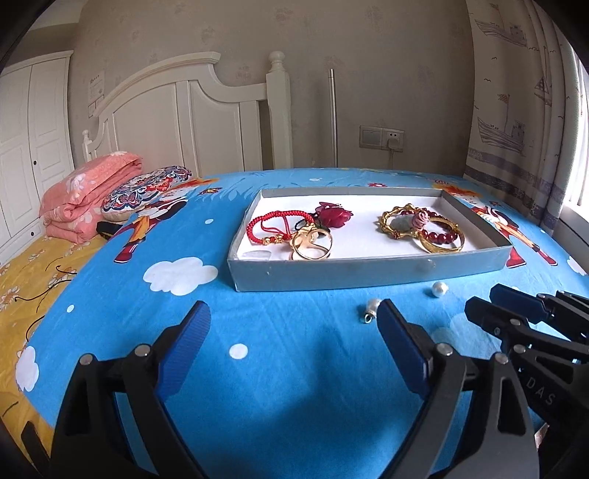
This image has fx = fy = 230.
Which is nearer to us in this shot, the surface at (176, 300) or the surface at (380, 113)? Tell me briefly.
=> It looks like the surface at (176, 300) is nearer.
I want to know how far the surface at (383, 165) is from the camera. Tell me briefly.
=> Approximately 80.3 centimeters.
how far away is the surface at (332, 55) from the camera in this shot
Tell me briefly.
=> Depth: 62.5 centimeters.
